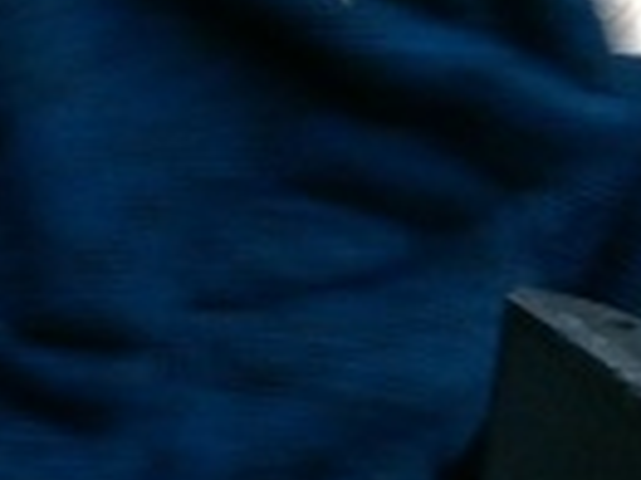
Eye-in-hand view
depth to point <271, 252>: 0.21 metres
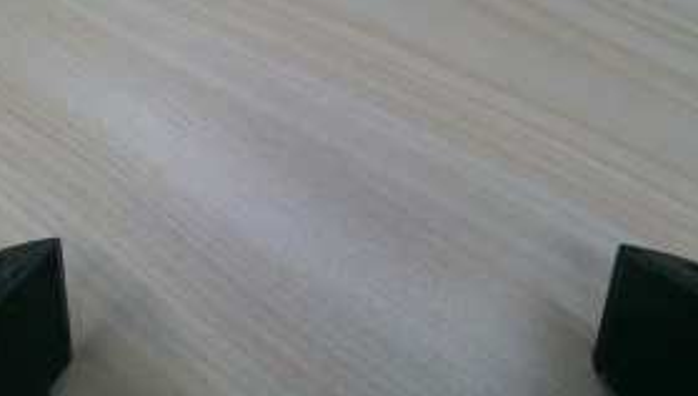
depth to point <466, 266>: 0.11 metres
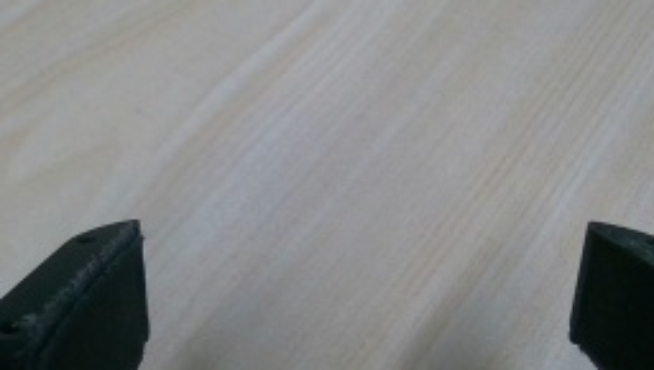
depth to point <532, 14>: 0.17 metres
